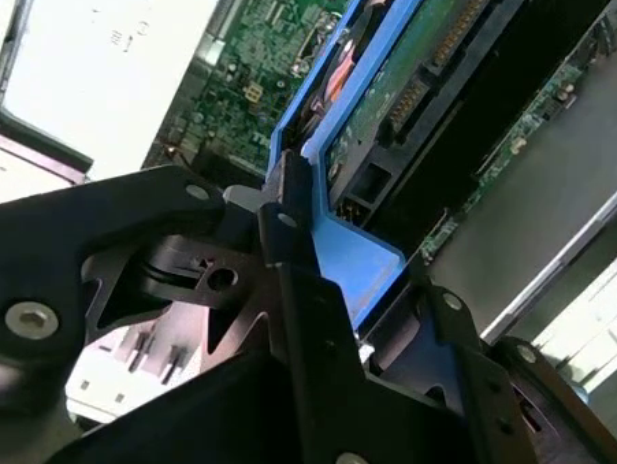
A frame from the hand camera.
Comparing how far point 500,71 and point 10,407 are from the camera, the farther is point 500,71.
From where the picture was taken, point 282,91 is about forty-two centimetres away.
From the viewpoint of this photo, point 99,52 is twenty-seven centimetres away.
